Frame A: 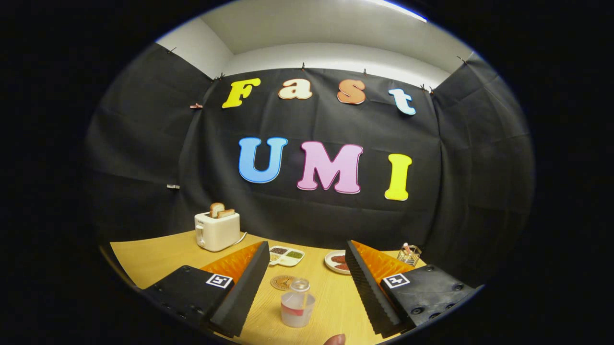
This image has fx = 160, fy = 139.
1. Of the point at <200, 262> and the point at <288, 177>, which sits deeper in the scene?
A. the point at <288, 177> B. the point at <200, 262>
A
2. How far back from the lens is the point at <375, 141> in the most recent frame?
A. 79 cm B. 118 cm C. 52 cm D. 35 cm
A
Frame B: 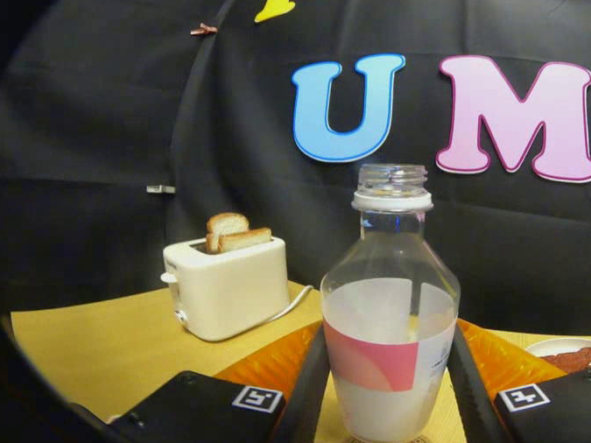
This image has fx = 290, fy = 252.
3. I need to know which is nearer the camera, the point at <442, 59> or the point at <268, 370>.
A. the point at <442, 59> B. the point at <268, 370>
B
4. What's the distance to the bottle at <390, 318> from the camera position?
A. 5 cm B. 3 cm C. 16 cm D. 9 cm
D
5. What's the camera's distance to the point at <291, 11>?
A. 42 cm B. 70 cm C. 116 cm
B
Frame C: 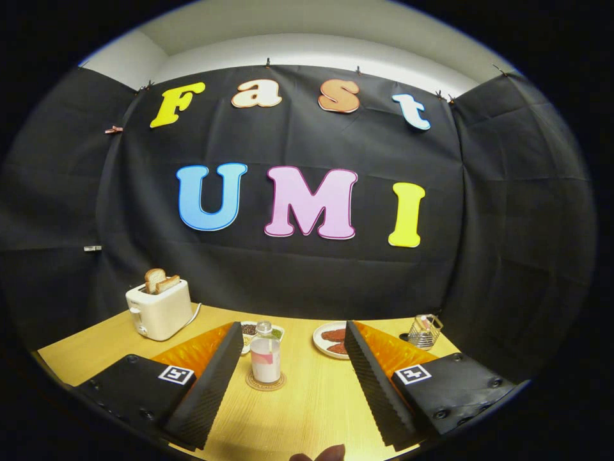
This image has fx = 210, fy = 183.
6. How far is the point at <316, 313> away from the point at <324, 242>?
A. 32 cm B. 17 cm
A
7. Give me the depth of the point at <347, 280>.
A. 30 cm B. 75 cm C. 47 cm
B
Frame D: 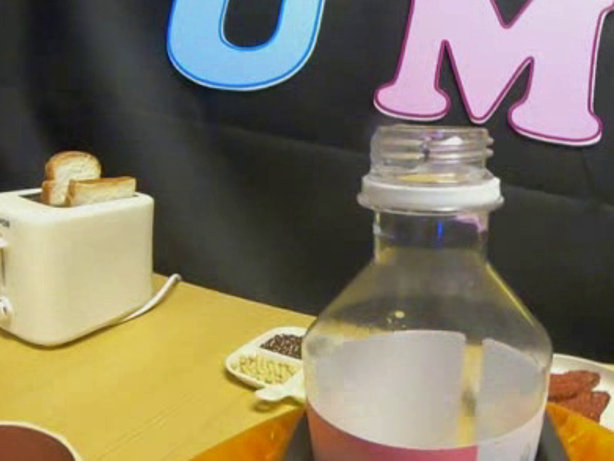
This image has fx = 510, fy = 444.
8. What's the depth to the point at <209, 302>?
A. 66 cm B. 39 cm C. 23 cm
A
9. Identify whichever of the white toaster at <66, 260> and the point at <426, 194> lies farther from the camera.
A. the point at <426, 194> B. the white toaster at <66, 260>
B
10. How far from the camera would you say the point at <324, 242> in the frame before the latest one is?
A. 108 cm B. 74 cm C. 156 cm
B
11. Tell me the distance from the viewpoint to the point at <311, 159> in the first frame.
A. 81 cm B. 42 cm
A
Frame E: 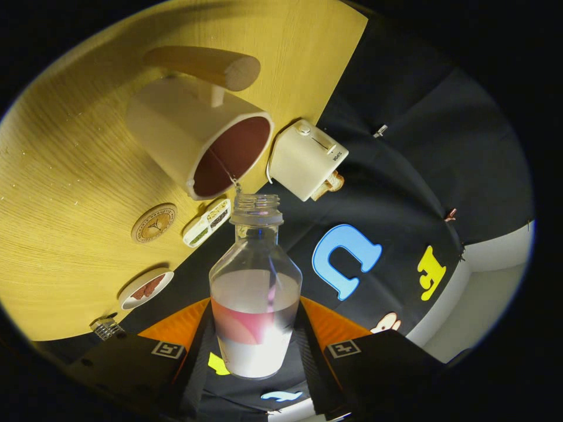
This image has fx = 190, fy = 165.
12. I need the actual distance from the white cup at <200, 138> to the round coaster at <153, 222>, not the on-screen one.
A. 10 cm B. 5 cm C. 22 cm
C
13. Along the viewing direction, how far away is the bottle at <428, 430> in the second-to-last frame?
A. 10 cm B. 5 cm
A
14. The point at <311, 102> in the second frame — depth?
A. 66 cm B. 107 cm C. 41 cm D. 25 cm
A
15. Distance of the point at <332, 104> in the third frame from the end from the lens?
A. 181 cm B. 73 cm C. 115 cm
B
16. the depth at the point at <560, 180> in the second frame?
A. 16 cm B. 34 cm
B
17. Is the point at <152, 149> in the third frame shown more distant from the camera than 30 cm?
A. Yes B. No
A
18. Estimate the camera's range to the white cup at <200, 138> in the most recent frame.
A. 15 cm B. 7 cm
B
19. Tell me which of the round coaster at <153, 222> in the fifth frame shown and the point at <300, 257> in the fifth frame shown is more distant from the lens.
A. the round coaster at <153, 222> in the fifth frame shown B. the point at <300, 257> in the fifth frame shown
B
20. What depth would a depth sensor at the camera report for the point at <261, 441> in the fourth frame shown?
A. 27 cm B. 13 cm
B
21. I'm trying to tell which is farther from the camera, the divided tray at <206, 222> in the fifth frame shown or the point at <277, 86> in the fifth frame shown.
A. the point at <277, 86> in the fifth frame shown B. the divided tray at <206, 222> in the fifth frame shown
B
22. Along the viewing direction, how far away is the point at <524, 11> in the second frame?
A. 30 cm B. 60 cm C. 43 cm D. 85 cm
A
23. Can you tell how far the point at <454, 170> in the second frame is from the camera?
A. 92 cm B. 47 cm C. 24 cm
B
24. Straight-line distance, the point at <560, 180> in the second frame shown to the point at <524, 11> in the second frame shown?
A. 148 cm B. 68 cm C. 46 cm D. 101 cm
C
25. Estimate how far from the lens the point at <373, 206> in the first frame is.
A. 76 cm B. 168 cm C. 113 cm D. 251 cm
A
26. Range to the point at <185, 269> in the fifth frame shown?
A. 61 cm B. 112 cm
A
